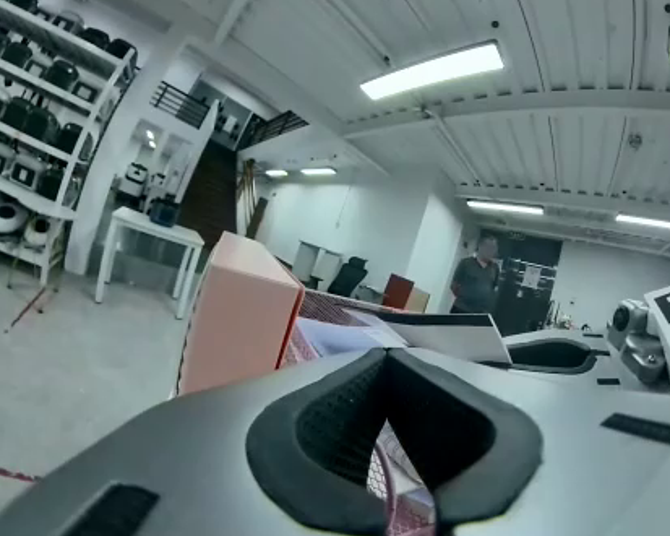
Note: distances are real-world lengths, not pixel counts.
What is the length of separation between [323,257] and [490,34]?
3.883 metres

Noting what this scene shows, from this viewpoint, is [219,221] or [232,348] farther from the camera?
[219,221]

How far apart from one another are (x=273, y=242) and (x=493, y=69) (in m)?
5.543

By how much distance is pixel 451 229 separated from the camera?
3.975 m

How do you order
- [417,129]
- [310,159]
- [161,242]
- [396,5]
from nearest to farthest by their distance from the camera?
[396,5] < [417,129] < [161,242] < [310,159]

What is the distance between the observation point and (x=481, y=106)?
1668 mm

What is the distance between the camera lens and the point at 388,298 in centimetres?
348.7

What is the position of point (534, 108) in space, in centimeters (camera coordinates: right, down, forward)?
(157.5, -126.5, 128.9)

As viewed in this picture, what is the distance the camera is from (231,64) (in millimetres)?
2177

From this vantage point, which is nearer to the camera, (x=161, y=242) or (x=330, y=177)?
(x=161, y=242)

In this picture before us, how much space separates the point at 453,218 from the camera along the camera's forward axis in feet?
12.846

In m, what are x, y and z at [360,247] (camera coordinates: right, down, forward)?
(0.432, -0.338, 4.119)

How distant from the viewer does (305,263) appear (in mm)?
4516

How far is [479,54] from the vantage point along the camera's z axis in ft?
3.098

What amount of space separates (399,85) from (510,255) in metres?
4.105

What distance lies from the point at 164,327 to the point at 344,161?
398.3 centimetres

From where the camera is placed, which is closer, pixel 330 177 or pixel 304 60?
pixel 304 60

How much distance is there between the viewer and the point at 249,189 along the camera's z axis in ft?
16.602

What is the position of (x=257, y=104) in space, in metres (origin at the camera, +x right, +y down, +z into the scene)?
(-2.223, -4.177, 5.601)

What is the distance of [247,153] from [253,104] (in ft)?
5.035

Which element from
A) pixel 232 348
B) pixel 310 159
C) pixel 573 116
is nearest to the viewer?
pixel 232 348

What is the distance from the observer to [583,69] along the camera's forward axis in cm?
82.3

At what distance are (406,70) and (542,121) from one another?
1504 mm
